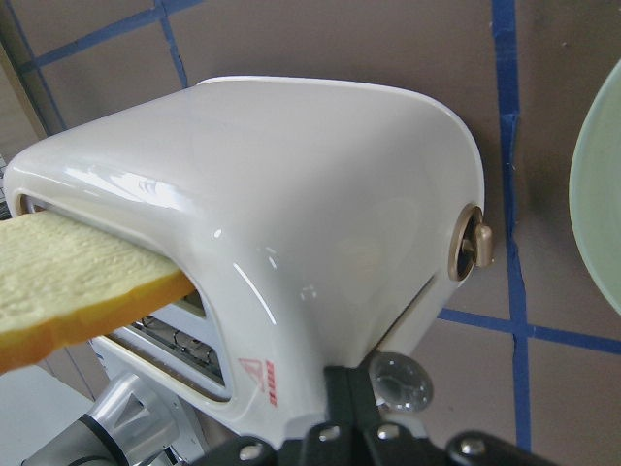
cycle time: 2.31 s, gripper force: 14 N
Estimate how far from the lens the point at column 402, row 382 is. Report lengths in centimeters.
16.2
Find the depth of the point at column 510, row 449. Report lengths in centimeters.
10.5
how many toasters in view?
Just one
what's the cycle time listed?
The cycle time is 2.31 s.
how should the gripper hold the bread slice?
Gently, so it doesn't get squashed
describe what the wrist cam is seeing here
A glossy white toaster with a slice of bread at its slot sits on a brown tiled surface with blue lines, with dark gripper parts at the bottom edge and part of a pale green round item on the right.
